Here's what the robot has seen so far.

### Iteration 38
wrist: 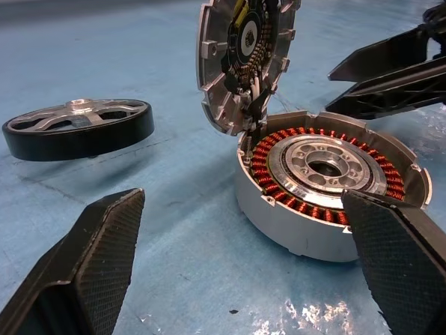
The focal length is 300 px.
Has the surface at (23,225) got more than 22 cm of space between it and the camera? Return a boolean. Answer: false

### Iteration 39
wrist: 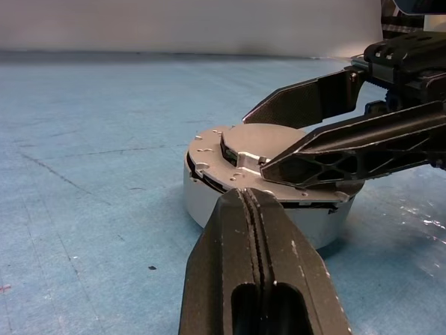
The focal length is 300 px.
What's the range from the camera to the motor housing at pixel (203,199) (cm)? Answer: 14.1
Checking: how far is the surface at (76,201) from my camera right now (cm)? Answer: 16.8
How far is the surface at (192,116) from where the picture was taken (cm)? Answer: 31.8
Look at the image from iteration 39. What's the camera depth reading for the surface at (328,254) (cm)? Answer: 15.0
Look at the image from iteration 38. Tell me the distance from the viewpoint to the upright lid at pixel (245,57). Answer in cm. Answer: 14.7
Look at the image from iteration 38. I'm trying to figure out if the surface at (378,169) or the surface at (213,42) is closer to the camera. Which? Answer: surface at (213,42)
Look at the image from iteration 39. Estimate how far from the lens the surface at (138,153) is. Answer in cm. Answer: 22.9
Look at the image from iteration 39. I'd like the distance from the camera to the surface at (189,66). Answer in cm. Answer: 55.4
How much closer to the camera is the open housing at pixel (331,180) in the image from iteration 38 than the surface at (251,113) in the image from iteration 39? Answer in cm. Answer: 3.6
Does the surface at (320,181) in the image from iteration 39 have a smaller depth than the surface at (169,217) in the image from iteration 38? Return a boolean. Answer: true
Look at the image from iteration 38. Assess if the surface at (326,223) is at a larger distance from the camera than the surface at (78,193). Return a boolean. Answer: false
